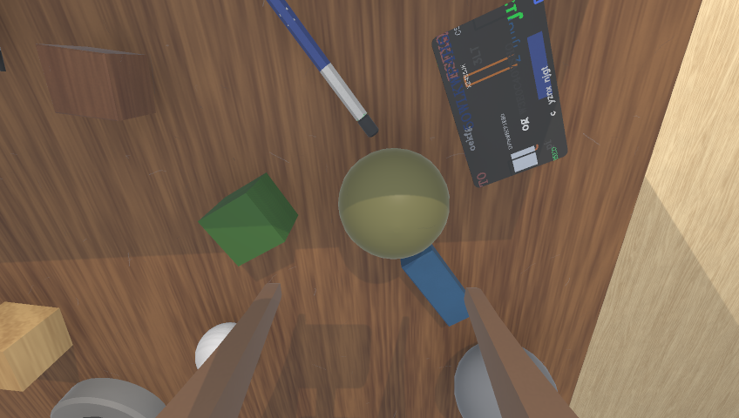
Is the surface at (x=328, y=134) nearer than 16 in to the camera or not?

Yes

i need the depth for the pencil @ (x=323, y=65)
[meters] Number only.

0.154

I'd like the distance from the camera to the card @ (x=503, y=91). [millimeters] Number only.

163

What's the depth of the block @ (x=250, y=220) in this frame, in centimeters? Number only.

16.2

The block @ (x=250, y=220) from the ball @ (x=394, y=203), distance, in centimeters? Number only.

7.9

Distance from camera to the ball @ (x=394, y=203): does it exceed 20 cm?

No

